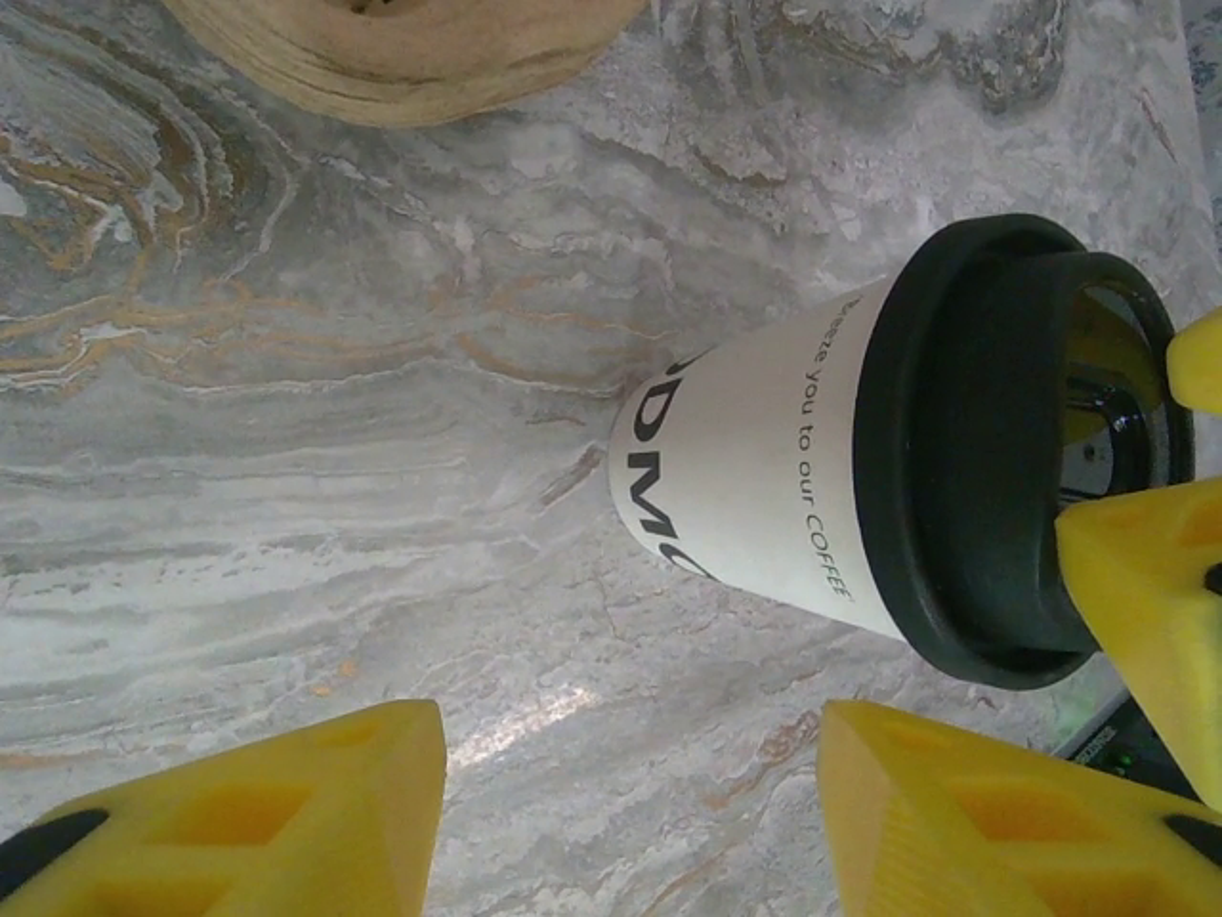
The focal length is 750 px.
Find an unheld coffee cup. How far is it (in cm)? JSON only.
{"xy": [867, 463], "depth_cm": 12.4}
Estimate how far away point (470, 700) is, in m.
0.196
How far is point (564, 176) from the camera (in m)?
0.215
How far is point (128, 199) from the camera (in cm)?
15.9
